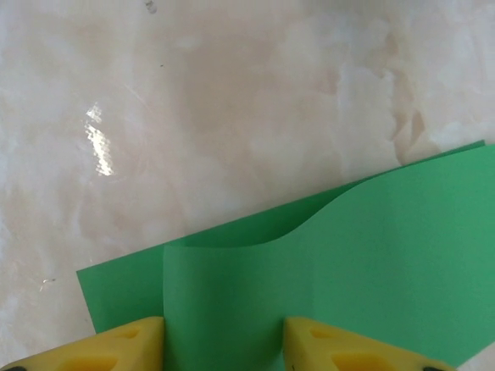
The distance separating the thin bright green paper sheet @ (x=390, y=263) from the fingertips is 8.7 centimetres.
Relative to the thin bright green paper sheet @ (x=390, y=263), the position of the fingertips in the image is lower.
